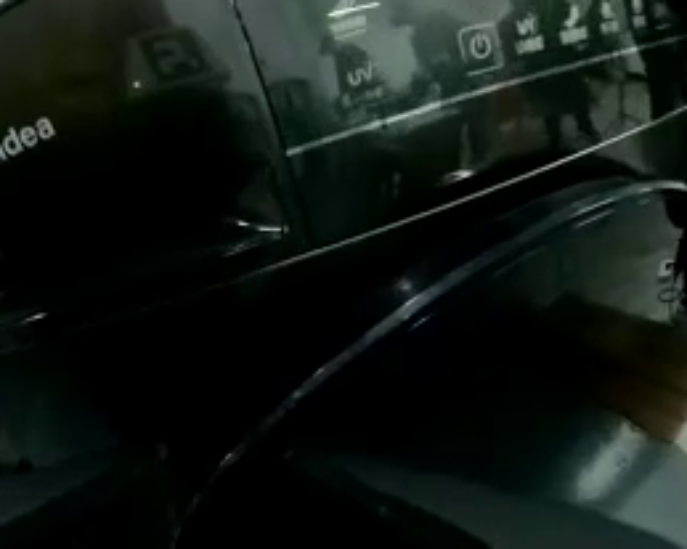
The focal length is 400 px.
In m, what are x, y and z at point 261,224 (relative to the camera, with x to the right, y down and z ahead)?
(-0.032, -0.020, 0.154)

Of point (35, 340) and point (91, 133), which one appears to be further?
point (35, 340)

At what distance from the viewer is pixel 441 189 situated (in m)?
0.170

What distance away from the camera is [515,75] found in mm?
159

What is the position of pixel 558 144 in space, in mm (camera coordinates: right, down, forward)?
(102, -58, 180)

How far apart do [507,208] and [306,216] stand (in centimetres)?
9.5

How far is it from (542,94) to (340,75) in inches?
3.67

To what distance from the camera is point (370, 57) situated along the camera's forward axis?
13.8 centimetres

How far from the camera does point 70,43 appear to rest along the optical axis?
4.10 inches

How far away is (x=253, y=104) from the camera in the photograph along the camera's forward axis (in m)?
0.133

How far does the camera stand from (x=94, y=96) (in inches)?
4.52

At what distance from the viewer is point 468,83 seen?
0.154m

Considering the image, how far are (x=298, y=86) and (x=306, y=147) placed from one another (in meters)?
0.023

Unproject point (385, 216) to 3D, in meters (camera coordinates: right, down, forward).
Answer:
(0.018, -0.024, 0.168)

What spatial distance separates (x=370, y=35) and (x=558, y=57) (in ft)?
0.296

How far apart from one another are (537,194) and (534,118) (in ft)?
0.118

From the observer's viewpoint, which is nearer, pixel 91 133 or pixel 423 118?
pixel 91 133

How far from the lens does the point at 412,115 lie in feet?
0.499

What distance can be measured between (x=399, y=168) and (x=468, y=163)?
0.032 meters

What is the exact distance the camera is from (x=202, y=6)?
0.372 ft
